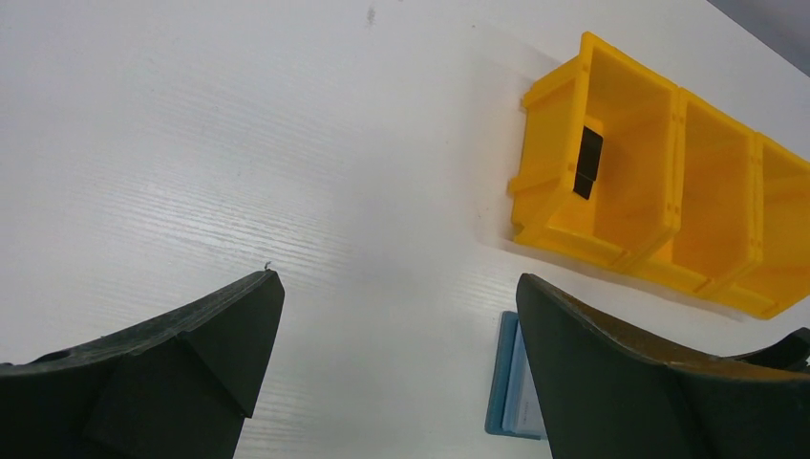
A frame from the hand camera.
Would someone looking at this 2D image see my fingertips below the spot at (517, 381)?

no

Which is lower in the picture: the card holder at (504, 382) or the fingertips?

the card holder at (504, 382)

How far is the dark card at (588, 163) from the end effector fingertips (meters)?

0.344 m

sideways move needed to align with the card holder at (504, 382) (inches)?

right 3.3 in

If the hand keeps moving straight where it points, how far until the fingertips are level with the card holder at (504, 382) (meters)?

0.042 m

